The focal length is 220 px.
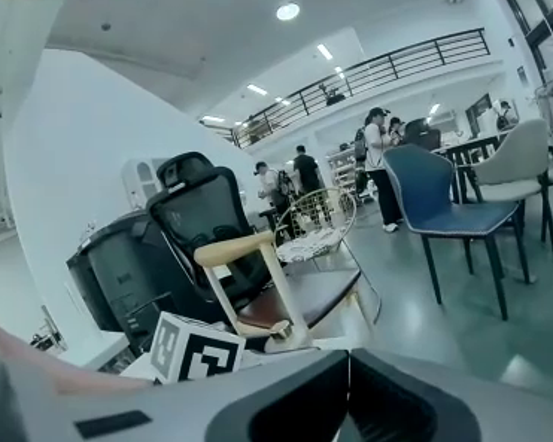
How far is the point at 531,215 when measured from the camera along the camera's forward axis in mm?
1130

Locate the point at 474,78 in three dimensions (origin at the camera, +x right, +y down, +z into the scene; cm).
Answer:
(442.3, -371.8, 358.7)

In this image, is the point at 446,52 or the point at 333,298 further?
the point at 446,52

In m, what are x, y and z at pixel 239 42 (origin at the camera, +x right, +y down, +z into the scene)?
(-1.264, -4.678, 5.409)

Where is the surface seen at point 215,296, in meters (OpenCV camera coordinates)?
(-0.350, 0.409, 1.247)

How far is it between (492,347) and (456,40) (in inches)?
269.80

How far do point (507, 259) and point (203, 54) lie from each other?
24.582 ft

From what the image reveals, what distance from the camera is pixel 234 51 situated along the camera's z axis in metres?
5.648

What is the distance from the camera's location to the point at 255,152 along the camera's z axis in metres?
6.376

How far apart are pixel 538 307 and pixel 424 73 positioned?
5.871 m

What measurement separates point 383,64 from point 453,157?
17.605 feet

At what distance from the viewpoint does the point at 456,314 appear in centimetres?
74.8

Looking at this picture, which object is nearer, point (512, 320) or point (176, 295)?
point (512, 320)

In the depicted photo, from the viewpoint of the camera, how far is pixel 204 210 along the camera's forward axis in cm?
121.4

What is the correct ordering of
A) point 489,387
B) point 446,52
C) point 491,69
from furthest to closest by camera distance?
point 446,52 > point 491,69 > point 489,387

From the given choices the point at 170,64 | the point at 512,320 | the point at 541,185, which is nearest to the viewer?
the point at 512,320

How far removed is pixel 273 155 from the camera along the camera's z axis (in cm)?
630.9

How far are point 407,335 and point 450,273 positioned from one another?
58.6 centimetres

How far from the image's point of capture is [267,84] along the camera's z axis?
21.778 ft

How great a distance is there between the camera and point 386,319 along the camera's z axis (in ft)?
3.294

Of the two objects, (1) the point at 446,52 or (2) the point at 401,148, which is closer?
(2) the point at 401,148

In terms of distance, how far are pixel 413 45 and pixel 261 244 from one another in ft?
21.900

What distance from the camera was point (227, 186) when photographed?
1153 millimetres
